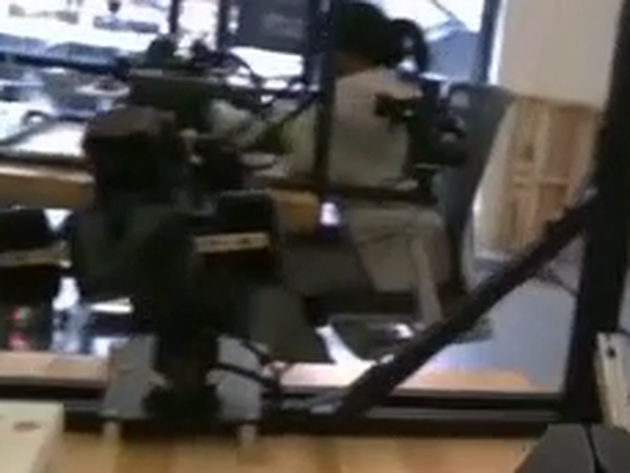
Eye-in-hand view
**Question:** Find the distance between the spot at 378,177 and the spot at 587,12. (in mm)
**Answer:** ~2728 mm

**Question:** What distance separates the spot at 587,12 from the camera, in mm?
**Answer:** ~4733 mm

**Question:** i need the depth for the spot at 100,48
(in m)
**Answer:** ~4.408 m

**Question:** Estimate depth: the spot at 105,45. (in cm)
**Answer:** ~440.4 cm

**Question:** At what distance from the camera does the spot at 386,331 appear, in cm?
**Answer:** ~266.5 cm

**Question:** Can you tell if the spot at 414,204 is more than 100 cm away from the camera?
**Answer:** yes

